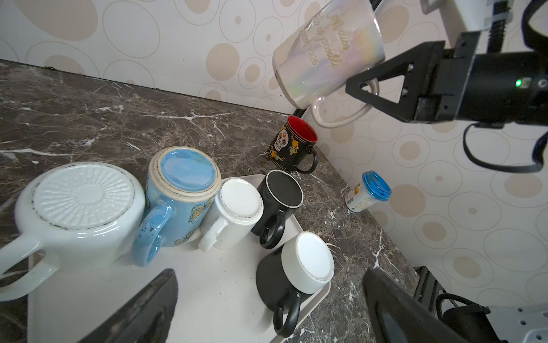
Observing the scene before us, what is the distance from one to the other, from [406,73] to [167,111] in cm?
47.0

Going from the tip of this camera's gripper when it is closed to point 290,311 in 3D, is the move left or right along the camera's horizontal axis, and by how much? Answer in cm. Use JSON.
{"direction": "right", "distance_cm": 2.5}

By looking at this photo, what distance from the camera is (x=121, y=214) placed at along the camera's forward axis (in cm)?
19.2

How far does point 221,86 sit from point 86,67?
1.053ft

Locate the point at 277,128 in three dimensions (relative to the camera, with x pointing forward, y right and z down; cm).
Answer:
(70.5, 2.3, -14.8)

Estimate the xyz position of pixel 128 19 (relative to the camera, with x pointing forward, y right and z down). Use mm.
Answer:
(403, -301, -302)

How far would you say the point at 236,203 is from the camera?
0.284m

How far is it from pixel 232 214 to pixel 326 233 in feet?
0.973

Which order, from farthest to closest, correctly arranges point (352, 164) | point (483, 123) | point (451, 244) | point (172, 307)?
1. point (352, 164)
2. point (451, 244)
3. point (483, 123)
4. point (172, 307)

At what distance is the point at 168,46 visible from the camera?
474mm

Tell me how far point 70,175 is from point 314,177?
1.805ft

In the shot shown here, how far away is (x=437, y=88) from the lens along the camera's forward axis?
6.59 inches

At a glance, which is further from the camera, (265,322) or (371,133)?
(371,133)

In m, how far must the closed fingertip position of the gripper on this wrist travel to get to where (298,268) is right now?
0.174

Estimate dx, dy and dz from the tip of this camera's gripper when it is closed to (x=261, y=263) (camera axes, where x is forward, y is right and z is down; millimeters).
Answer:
(232, -17, 94)

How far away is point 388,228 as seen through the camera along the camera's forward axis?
0.694 metres

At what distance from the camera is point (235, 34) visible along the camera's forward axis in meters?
0.535

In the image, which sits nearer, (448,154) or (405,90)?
(405,90)

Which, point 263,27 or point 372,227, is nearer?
point 263,27

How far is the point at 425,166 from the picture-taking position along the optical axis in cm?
61.0

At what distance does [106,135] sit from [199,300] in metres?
0.306

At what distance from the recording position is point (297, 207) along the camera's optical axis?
0.325 meters

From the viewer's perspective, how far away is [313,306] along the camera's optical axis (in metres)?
0.321

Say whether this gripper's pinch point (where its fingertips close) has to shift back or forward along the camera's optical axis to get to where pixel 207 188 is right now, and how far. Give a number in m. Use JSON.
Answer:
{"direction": "forward", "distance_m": 0.139}

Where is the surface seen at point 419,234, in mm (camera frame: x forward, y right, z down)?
(632, 489, 193)

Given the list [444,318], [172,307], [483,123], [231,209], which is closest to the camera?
[172,307]

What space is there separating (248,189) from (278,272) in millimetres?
125
